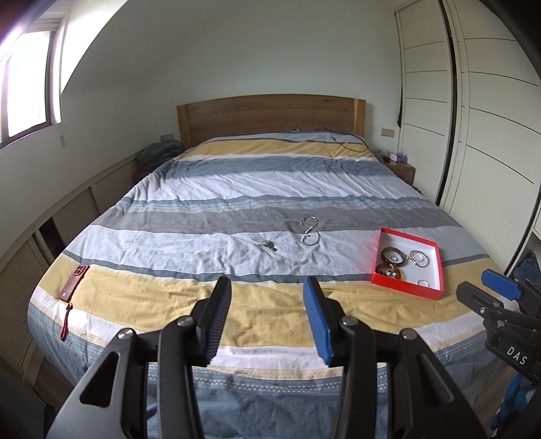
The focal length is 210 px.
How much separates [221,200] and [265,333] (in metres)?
0.617

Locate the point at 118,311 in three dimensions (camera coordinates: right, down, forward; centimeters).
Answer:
(-36.0, 20.4, 37.7)

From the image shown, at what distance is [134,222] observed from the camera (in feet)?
2.380

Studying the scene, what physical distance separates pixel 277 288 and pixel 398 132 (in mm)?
2300

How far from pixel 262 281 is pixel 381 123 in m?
2.168

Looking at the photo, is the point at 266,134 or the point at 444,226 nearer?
the point at 444,226

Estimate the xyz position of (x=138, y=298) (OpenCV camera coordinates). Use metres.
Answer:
(-0.319, 0.175, 0.419)

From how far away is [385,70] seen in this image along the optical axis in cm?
142.8

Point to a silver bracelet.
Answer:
(308, 230)

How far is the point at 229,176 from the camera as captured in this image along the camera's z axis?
1112mm

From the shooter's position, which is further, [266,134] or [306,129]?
[306,129]

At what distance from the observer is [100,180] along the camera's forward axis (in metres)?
1.282

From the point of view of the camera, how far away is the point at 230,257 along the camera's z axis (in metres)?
0.549

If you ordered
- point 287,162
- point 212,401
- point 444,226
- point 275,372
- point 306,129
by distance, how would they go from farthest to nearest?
point 306,129, point 287,162, point 444,226, point 275,372, point 212,401

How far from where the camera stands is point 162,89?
1593mm

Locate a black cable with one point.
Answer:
(356, 151)

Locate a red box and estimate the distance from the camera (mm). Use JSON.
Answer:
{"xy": [407, 287], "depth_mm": 403}

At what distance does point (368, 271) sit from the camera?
0.486 metres

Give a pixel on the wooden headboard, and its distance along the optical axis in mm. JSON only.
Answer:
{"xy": [271, 115], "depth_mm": 1749}

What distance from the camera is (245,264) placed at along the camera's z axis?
1.735 ft

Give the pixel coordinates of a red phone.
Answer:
(73, 282)

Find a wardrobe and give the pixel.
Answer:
(490,135)

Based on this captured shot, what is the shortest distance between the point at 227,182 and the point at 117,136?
1.380 meters
